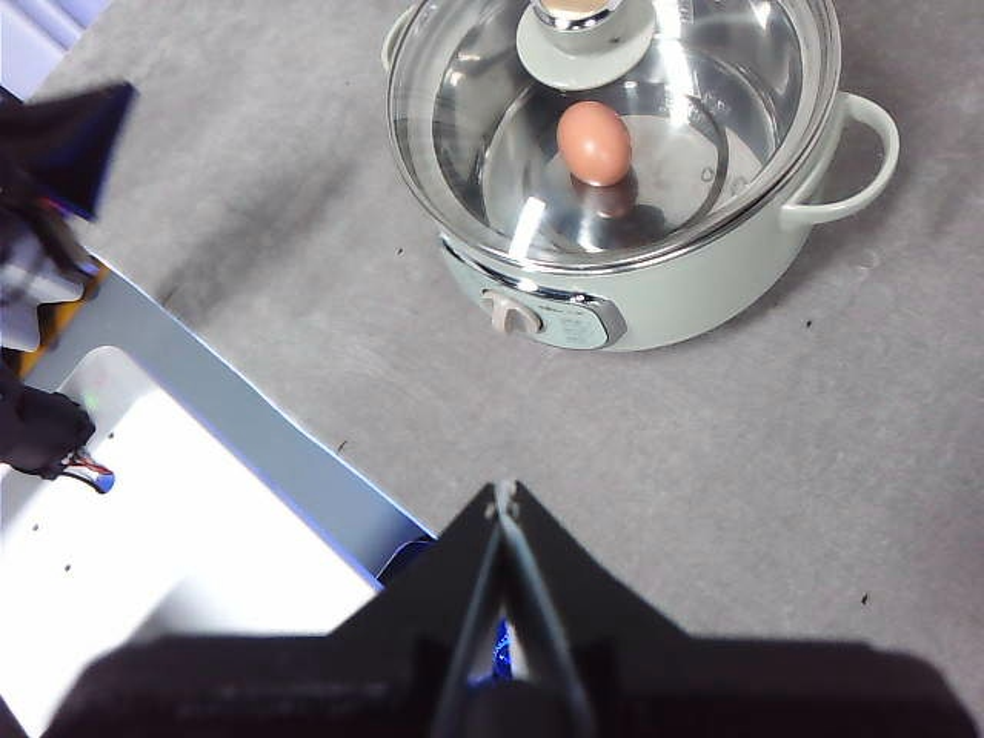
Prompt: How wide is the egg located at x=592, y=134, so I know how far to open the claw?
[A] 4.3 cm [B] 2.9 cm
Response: A

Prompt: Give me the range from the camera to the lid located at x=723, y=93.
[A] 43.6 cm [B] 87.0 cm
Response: A

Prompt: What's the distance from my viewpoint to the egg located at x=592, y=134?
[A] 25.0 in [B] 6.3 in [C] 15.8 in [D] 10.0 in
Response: C

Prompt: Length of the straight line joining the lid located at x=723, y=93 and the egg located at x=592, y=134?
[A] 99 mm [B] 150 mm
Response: A

